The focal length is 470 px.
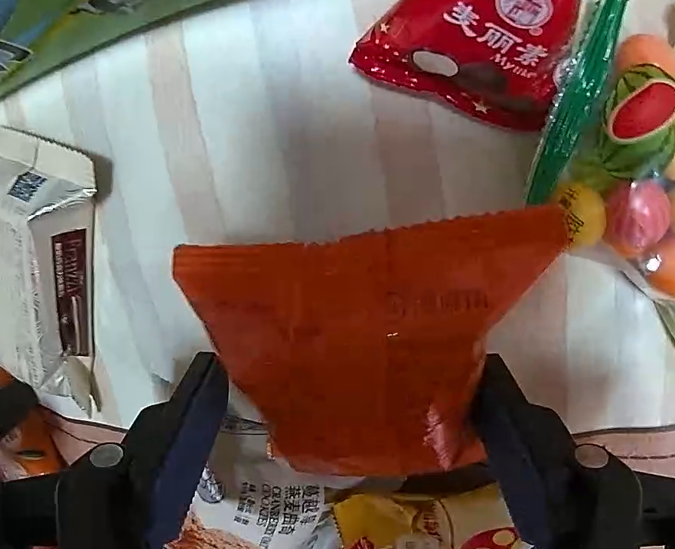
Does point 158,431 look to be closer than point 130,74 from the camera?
Yes

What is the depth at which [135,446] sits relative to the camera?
82 mm

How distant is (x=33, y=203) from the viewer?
0.479ft

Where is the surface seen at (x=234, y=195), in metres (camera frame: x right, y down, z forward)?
(-0.032, -0.025, 0.144)

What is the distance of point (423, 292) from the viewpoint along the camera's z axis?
9.1 cm

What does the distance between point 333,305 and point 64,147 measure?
0.133 meters

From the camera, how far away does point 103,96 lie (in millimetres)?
147

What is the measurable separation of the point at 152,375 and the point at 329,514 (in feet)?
0.293

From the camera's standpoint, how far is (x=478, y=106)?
0.370 ft

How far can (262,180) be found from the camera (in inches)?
5.50

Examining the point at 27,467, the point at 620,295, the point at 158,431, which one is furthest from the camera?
the point at 27,467

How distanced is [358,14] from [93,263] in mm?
136

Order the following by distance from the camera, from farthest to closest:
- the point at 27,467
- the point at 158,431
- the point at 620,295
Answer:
1. the point at 27,467
2. the point at 620,295
3. the point at 158,431

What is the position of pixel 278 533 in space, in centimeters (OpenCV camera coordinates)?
(-2.2, 9.6, 15.5)

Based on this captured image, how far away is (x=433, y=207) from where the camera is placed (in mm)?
129

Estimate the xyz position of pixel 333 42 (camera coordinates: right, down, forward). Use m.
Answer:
(-0.001, -0.066, 0.122)

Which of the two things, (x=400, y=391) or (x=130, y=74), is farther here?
(x=130, y=74)

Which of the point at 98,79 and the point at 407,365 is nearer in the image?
the point at 407,365

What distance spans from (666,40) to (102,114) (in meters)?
0.188

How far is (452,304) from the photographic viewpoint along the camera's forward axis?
0.090 m

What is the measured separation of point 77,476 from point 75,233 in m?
0.118

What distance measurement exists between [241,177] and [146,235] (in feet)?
0.151

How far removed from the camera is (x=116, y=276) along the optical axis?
0.556 feet
